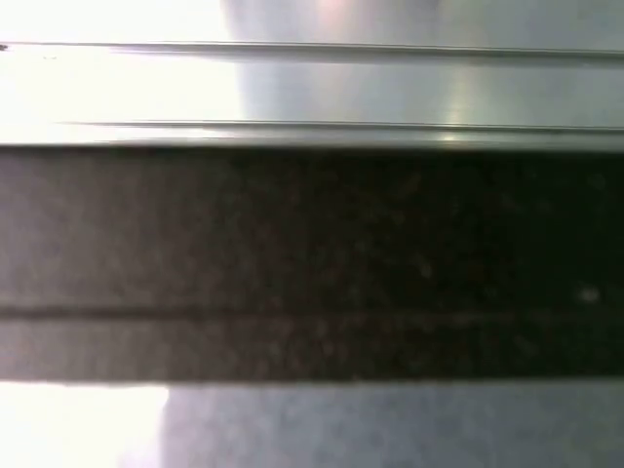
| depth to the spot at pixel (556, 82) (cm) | 18.4 |
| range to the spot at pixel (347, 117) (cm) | 18.4 |
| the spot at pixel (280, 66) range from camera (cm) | 18.3 |
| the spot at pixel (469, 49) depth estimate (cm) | 18.3 |
